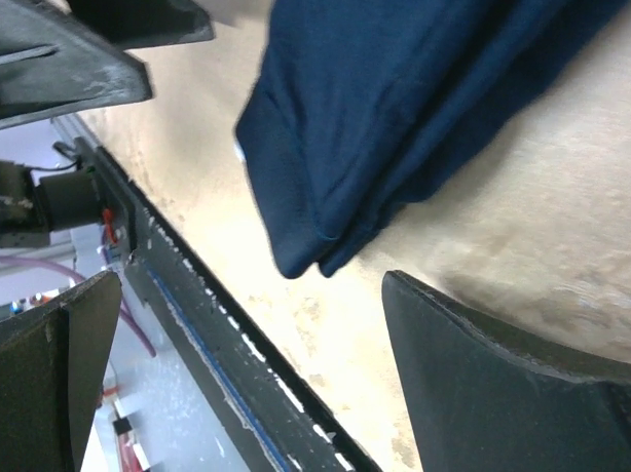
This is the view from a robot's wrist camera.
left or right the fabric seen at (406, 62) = right
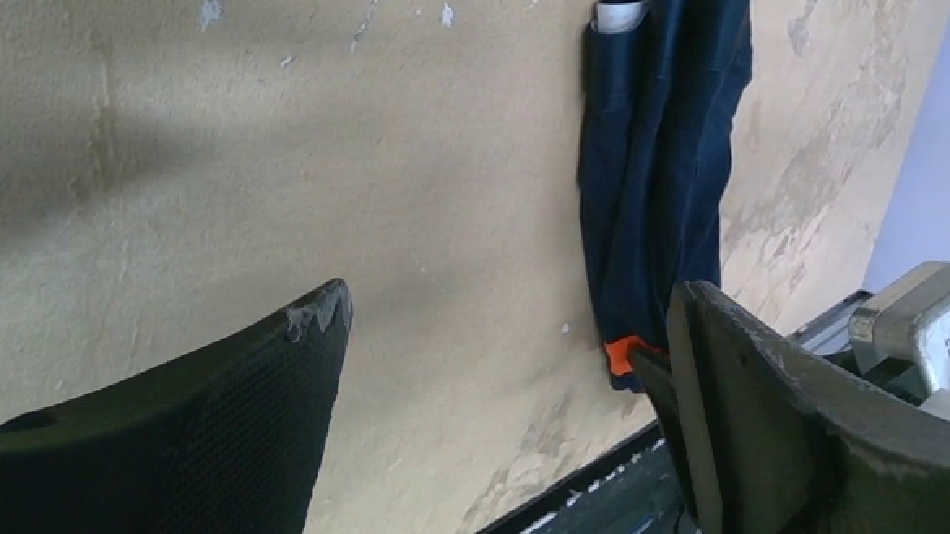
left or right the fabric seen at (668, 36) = right
